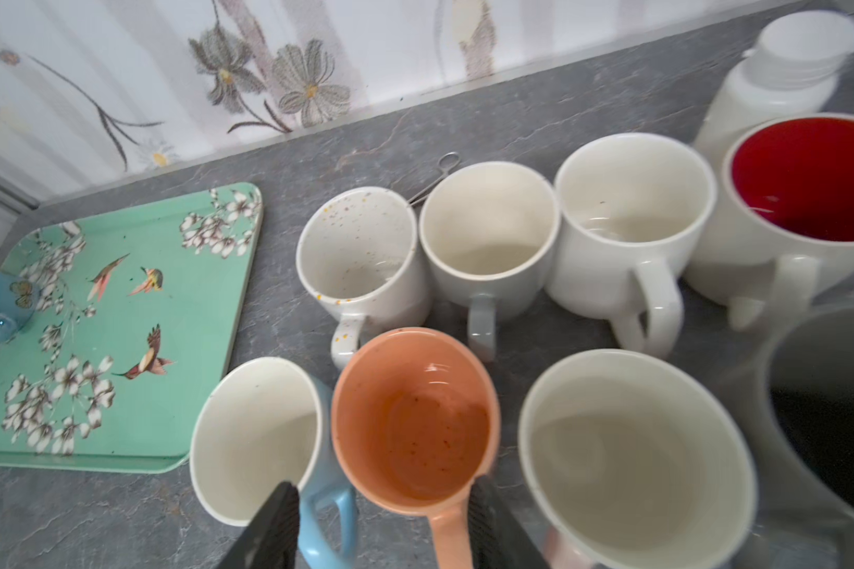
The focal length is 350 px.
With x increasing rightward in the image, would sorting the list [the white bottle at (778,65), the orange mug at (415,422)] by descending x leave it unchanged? yes
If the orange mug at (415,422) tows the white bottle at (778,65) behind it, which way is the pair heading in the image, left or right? left
